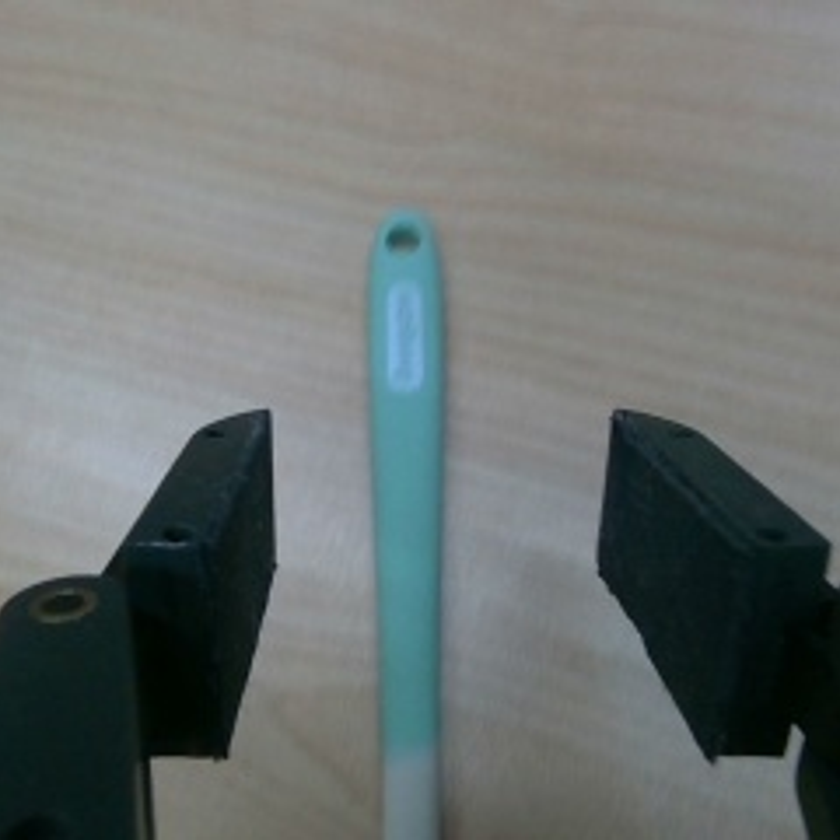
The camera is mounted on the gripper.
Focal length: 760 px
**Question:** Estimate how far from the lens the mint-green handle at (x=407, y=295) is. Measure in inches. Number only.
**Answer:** 6.2

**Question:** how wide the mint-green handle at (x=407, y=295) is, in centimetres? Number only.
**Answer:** 1.3

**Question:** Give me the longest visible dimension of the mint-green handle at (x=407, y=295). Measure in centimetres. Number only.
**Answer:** 10.7

